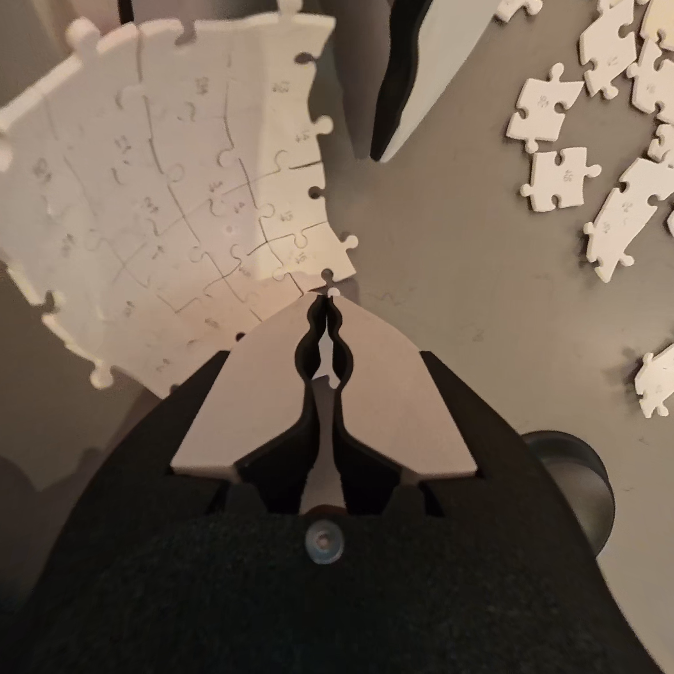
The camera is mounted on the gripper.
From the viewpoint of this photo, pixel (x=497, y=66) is 14 cm away.
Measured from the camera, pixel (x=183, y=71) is 7 cm away.
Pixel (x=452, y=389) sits 8 cm from the camera.
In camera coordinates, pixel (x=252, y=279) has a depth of 13 cm.
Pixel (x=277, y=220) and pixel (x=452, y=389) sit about 9 cm from each other.
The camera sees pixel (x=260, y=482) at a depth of 7 cm.
